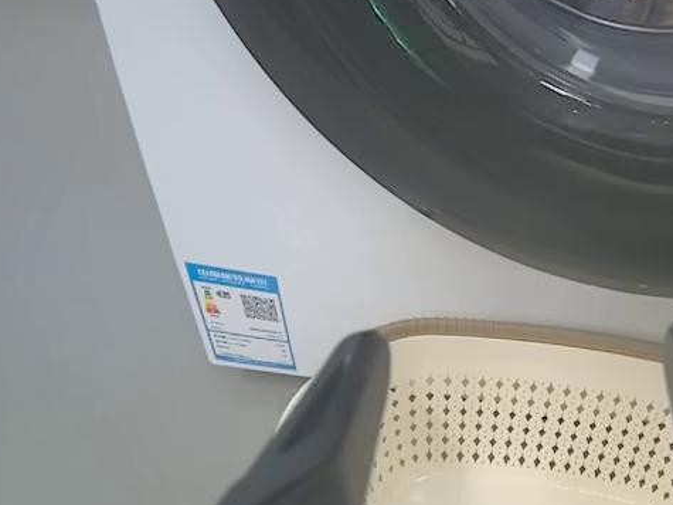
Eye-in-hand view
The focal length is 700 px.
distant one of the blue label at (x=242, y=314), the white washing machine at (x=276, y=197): The blue label.
